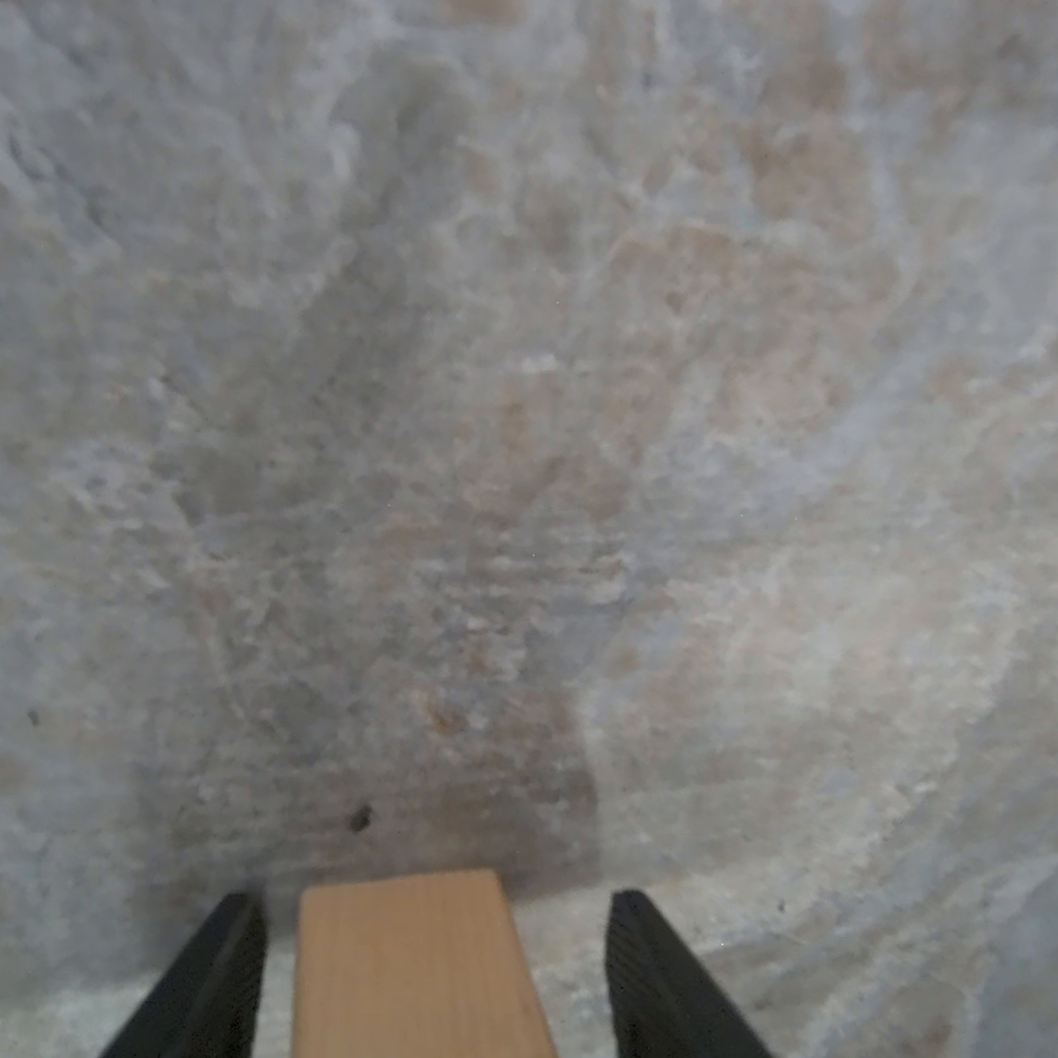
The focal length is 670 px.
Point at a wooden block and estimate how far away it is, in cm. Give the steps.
Location: (422, 1031)
Endpoints: (295, 997), (536, 997)
Span in pixels = 536 − 295 = 241 px
Actual span ≈ 2.9 cm
Distance from the camera = focal length × actual span ÷ span in pixels = 670 × 2.9 ÷ 241 = 8.1 cm
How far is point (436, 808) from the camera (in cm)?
9.8
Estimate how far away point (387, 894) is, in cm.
9.5
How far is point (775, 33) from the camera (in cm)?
8.0
